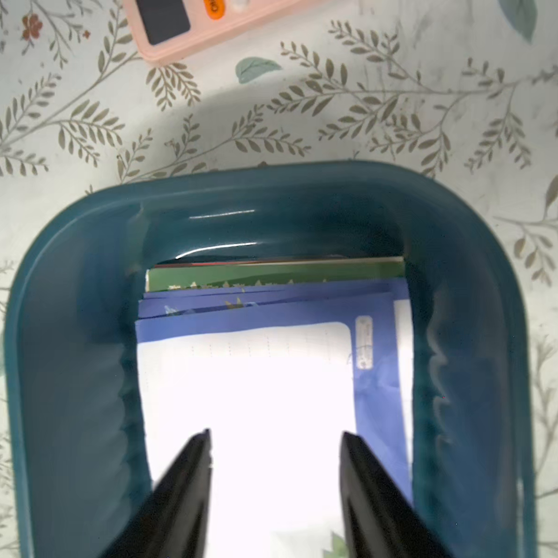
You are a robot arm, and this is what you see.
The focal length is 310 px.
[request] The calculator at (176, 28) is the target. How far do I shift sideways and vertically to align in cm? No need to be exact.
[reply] You'd go 5cm left and 12cm up.
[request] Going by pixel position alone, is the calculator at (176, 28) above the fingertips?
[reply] Yes.
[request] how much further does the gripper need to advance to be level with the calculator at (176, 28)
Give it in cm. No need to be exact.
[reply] 12cm along the approach axis.
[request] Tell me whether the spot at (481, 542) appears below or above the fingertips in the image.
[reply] The spot at (481, 542) appears below the fingertips in the image.
